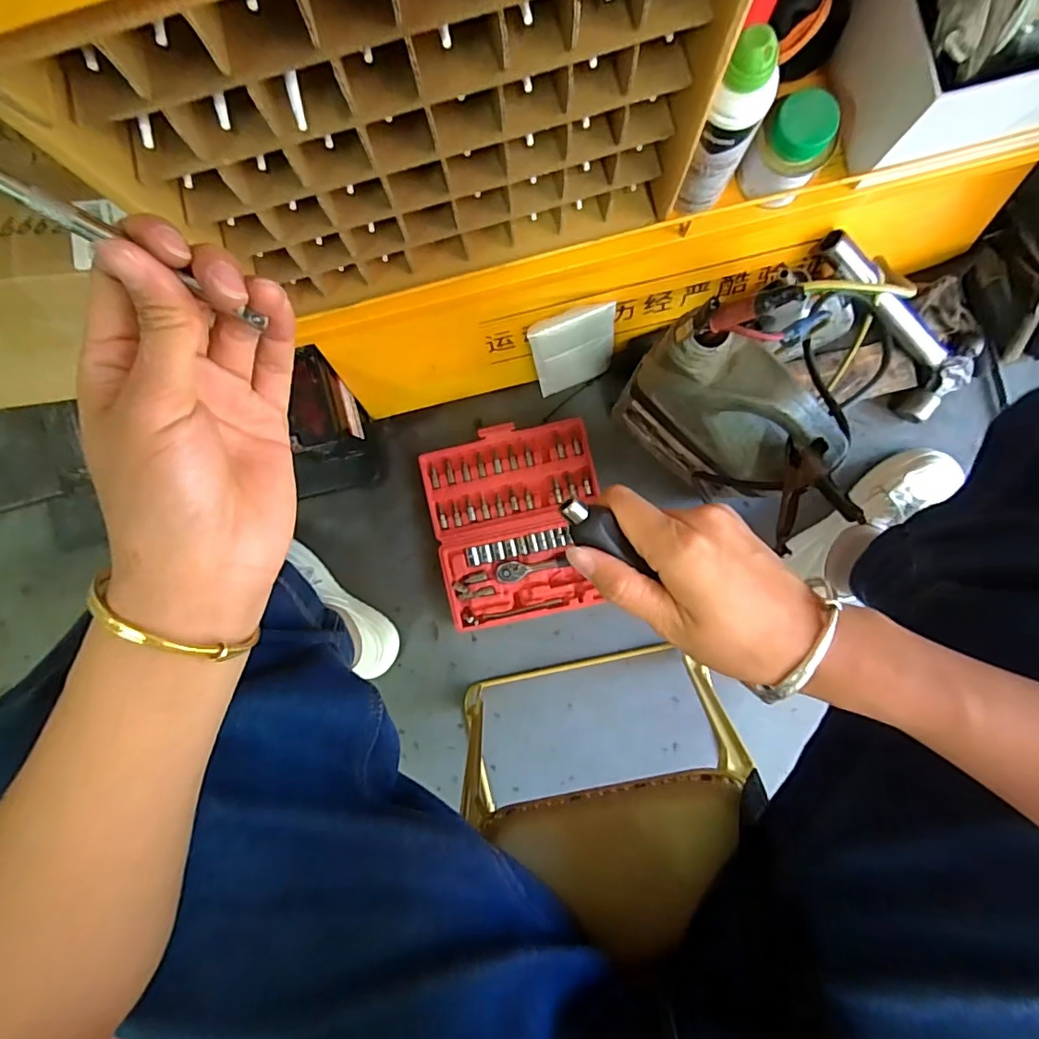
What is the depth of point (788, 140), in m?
0.43
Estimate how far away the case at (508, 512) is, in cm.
75.1
